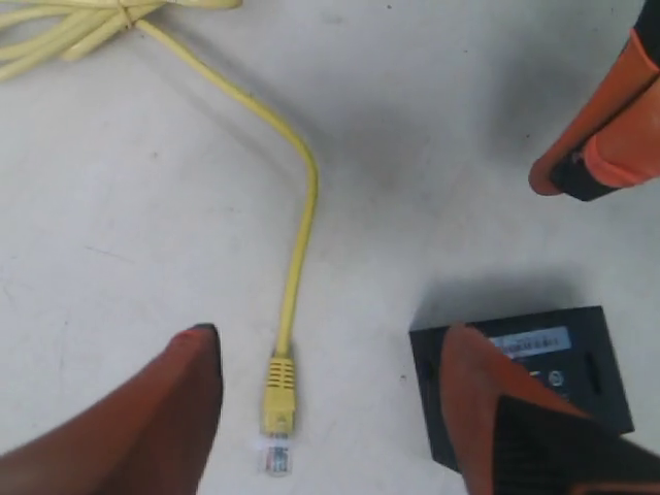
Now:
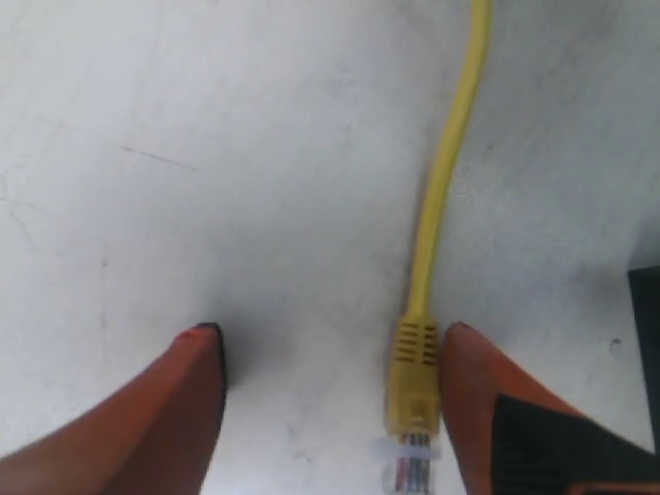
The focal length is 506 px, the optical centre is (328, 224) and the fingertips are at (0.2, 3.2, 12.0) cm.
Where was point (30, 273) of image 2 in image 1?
[13, 330]
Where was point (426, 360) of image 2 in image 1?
[287, 385]
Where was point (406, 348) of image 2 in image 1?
[273, 378]
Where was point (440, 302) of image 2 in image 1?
[294, 350]
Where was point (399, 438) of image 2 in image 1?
[268, 435]
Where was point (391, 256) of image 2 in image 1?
[261, 321]
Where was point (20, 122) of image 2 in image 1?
[15, 229]
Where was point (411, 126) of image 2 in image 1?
[276, 238]
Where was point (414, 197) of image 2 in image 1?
[277, 283]
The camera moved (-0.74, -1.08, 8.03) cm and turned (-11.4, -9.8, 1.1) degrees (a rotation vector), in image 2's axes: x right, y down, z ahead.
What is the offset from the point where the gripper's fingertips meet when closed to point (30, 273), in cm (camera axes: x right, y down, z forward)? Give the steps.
Match in image 1: (13, 330)
Lens distortion: small
Corrected for the turn = (13, 330) rotated by (11.4, 9.8, -1.1) degrees = (129, 228)
Parallax in x = 129 - 30 = 99 px
Pixels from centre = 129 - 328 = -199 px
Depth = (focal length * move right - pixels from centre * move ahead) / parallax = (506 * (-0.74) - (-199) * 8.03) / 99 = (-374.44 - (-1597.97)) / 99 = 1223.53 / 99 = 12.4 cm
Right of the camera = (x - centre x) * depth / focal length = (30 - 328) * 12.4 / 506 = -7.3 cm
Down from the camera = (y - centre y) * depth / focal length = (273 - 224) * 12.4 / 506 = 1.2 cm
Offset = (right, down, depth) - fingertips = (-7.3, 1.2, 12.4) - (0.2, 3.2, 12.0) = (-7.5, -2.0, 0.4) cm
Would closing now pinch that exact spot? no
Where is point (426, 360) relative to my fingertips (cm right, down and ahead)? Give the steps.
Match in image 1: (287, 385)
Lens distortion: small
Corrected for the turn = (287, 385) rotated by (11.4, 9.8, -1.1) degrees = (376, 279)
Parallax in y = 279 - 360 = -81 px
Pixels from centre = 279 - 224 = 55 px
Depth = (focal length * move down - pixels from centre * move ahead) / parallax = (506 * (-1.08) - 55 * 8.03) / (-81) = (-546.48 - 441.65) / (-81) = -988.13 / (-81) = 12.2 cm
Right of the camera = (x - centre x) * depth / focal length = (426 - 328) * 12.2 / 506 = 2.4 cm
Down from the camera = (y - centre y) * depth / focal length = (360 - 224) * 12.2 / 506 = 3.3 cm
Offset = (right, down, depth) - fingertips = (2.4, 3.3, 12.2) - (0.2, 3.2, 12.0) = (2.2, 0.1, 0.2) cm
Would closing now pinch that exact spot? maybe
